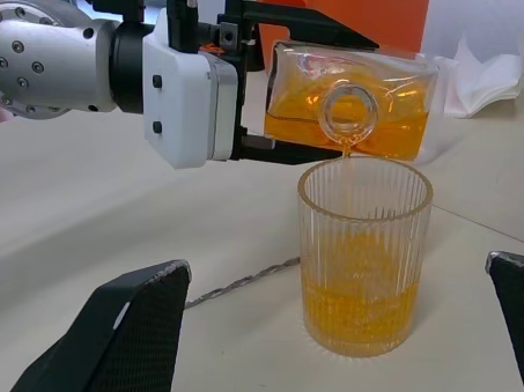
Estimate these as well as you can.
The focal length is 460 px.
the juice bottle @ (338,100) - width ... 50 mm.
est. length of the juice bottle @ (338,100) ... 87 mm.
